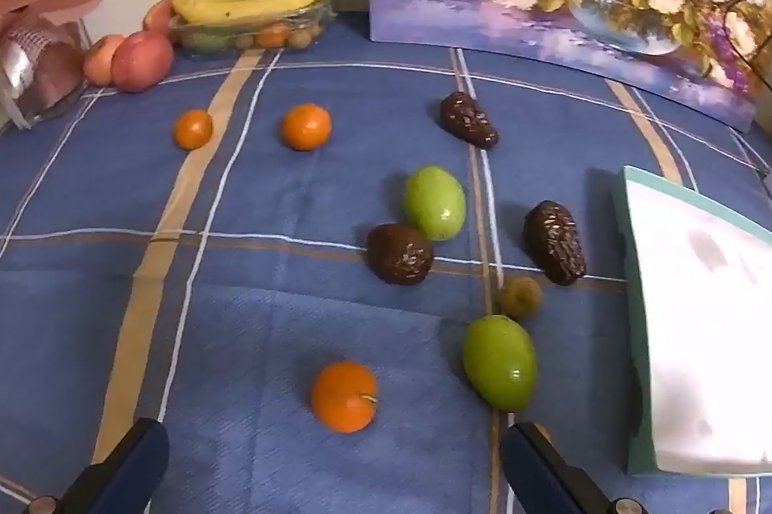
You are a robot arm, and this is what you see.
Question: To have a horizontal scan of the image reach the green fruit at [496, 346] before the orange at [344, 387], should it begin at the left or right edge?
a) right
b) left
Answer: a)

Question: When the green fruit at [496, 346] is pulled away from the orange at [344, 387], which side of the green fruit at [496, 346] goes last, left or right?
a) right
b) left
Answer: b)

